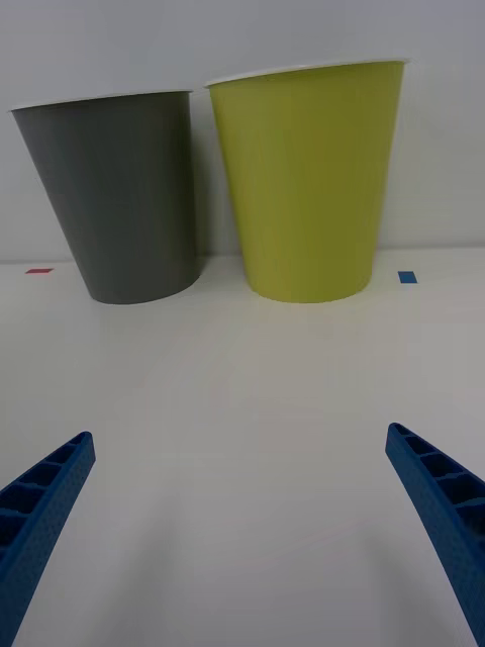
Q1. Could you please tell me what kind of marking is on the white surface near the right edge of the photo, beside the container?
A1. A small blue patch

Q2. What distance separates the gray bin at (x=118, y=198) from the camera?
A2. 42.3 cm

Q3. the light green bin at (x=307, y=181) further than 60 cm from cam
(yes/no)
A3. no

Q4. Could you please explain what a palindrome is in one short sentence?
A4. A palindrome is a word or phrase that reads the same forwards and backwards.

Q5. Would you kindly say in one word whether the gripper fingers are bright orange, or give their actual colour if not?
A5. Blue

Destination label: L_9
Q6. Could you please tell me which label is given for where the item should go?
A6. L_9

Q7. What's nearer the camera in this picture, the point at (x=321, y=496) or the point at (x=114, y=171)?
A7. the point at (x=321, y=496)

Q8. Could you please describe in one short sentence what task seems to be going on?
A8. The gripper seems to be facing two containers, perhaps to sort or place items into them, but it isn't holding anything visible.

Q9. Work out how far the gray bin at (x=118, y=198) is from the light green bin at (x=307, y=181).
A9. 20.0 cm

